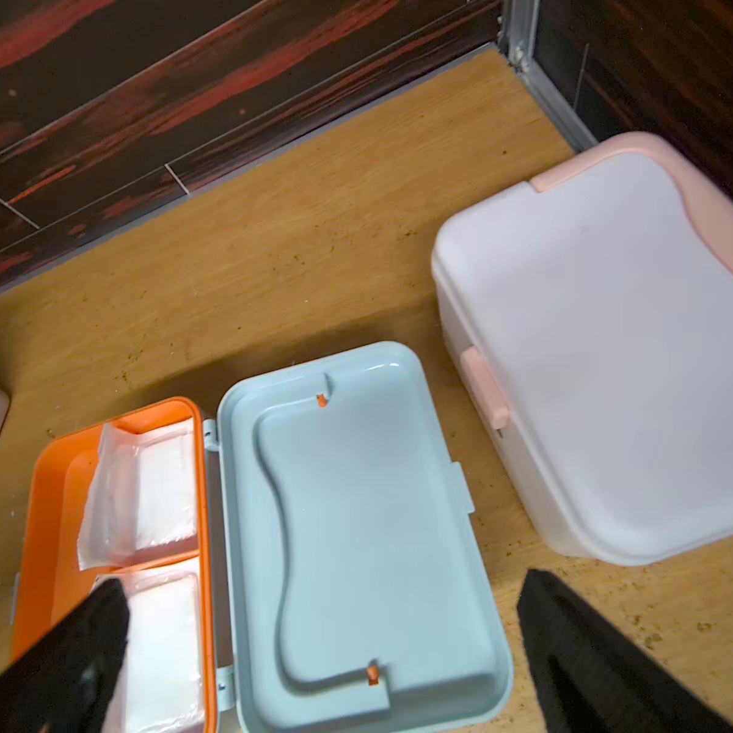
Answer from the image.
To line the gripper up with the white kit located at (645, 343) in its own frame, it must move 0.4 cm up.
To line the gripper up with the white kit located at (645, 343), it needs to move 16.4 cm right.
Moving straight along its axis, the tool tip reaches the level of the white kit located at (645, 343) after 12.8 cm.
